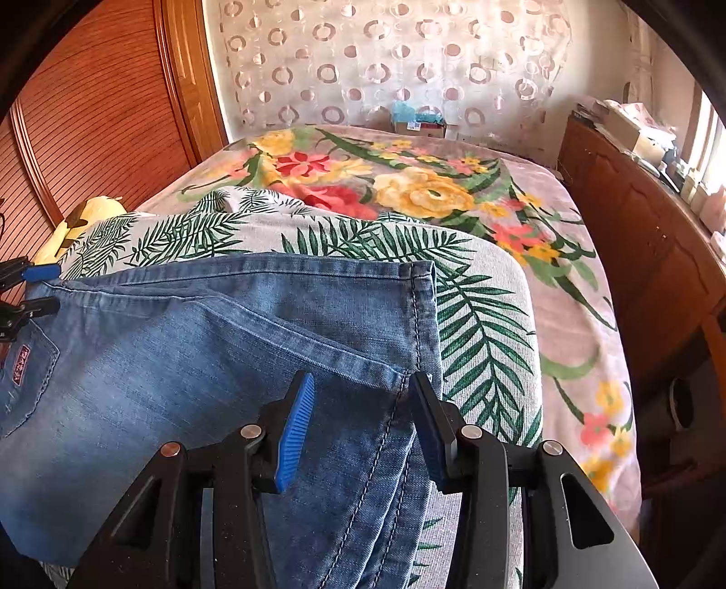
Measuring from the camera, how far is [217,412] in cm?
12.7

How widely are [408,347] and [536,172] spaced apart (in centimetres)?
115.5

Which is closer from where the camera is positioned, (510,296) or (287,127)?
(510,296)

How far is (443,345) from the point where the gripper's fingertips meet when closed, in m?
0.058

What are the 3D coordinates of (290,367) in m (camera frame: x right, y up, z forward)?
(-0.036, -0.029, 0.137)

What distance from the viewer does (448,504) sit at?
10.5cm

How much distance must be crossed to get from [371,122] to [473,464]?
6.423 feet

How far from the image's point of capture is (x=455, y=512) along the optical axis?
102 mm

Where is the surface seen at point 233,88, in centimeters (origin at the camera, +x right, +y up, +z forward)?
(-94.7, 165.5, 140.5)

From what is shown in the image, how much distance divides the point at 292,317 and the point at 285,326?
0.063 feet

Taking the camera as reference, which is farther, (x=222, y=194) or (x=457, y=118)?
(x=457, y=118)

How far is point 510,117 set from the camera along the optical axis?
123.8 cm

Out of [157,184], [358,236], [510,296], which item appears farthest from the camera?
[157,184]

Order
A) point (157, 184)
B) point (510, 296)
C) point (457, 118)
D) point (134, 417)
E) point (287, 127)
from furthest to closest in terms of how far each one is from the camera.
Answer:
1. point (287, 127)
2. point (457, 118)
3. point (157, 184)
4. point (510, 296)
5. point (134, 417)

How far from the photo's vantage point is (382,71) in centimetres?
124.6

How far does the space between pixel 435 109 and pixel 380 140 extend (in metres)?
0.777

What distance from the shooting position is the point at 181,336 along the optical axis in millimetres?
144

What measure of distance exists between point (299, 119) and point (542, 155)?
168.7cm

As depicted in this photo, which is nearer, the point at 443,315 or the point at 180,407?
the point at 180,407

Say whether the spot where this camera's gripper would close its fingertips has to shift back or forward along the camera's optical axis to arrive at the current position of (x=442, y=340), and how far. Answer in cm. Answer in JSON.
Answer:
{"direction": "forward", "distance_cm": 3.1}

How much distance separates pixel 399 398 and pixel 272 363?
67 millimetres

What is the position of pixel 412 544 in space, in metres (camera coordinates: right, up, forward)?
(0.023, -0.105, 0.091)

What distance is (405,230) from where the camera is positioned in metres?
0.224

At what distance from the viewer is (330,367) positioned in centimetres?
13.7

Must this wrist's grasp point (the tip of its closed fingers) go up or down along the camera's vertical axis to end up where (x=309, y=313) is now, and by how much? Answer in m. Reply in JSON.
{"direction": "up", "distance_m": 0.035}

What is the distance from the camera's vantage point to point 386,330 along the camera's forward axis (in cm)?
16.1

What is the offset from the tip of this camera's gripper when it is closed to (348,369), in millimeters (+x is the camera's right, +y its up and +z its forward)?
(-7, 7, 7)
